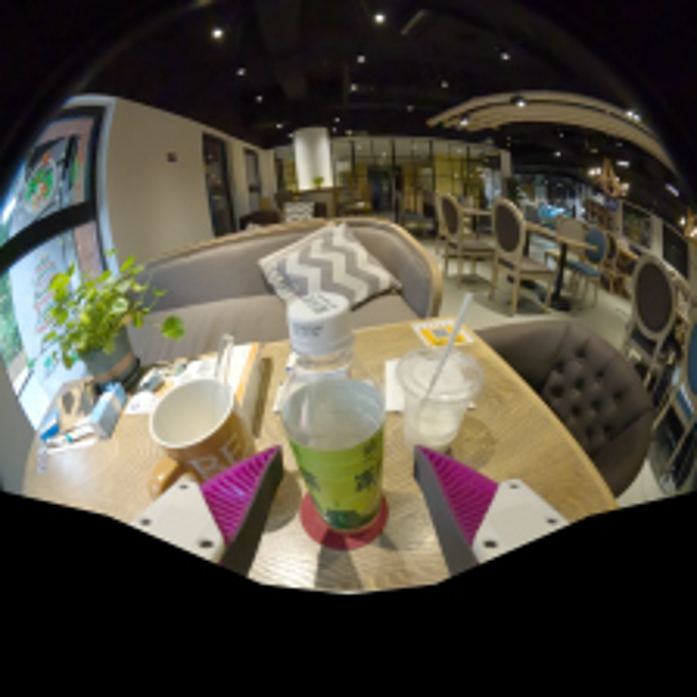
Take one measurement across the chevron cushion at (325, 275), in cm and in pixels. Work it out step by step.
Actual size ≈ 41.5 cm
Edges: (284, 298), (367, 254)
Apparent size = sqrt((367 - 284)^2 + (298 - 254)^2) = 94 px
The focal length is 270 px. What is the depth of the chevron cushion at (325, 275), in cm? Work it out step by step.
Distance = focal length * actual size / apparent size = 270 * 41.5 / 94 = 119.2 cm
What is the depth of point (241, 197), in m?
3.751
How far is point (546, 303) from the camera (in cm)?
213.4
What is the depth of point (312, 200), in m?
3.849
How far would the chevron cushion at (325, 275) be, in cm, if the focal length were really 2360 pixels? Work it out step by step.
Distance = focal length * actual size / apparent size = 2360 * 41.5 / 94 = 1041.9 cm
